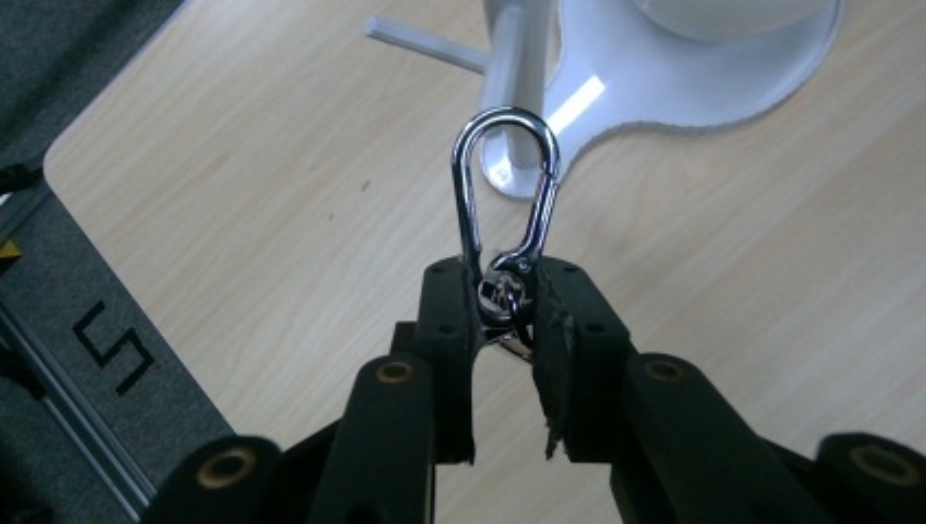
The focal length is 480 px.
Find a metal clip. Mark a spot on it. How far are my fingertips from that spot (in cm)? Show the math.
Where the fingertips would meet: pixel (503, 293), depth: about 11.4 cm
Metal clip: pixel (505, 287), depth: about 11.6 cm
Ahead = object depth - fingertip depth = 11.6 - 11.4 = 0.2 cm
Right of the fingertips: about 0.1 cm
Down from the fingertips: about -0.1 cm
Total distance = sqrt(ahead^2 + right^2 + down^2) = sqrt(0.2^2 + 0.1^2 + (-0.1)^2) = 0.2 cm
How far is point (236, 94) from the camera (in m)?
0.36
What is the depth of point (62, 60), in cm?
122.6
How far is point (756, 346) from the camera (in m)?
0.29
